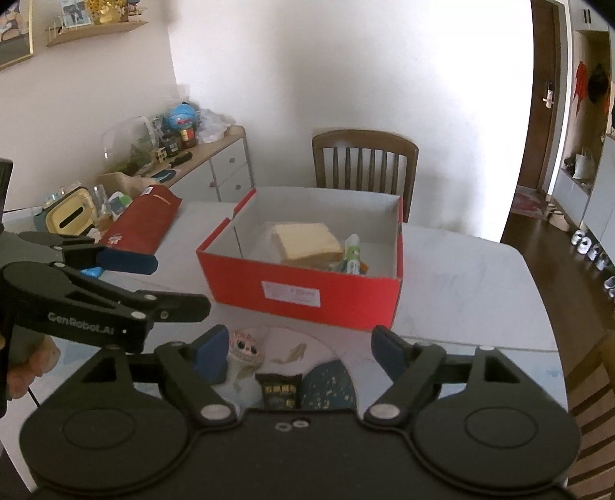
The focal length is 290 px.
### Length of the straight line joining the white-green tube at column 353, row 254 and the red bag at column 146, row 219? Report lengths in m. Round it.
0.51 meters.

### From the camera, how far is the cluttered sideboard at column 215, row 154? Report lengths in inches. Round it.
42 inches.

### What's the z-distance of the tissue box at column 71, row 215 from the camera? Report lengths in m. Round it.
0.63 meters.

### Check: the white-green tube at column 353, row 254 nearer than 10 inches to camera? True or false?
False.

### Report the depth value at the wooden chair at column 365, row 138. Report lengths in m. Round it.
1.09 meters.

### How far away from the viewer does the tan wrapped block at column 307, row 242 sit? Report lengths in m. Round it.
0.44 meters.

